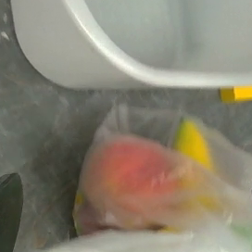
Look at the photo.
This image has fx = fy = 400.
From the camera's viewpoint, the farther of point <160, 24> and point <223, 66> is point <160, 24>.
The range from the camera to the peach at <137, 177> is 31 cm.
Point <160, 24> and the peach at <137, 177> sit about 26 cm from each other.
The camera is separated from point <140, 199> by 31 cm.
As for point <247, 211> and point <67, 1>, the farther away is point <247, 211>.
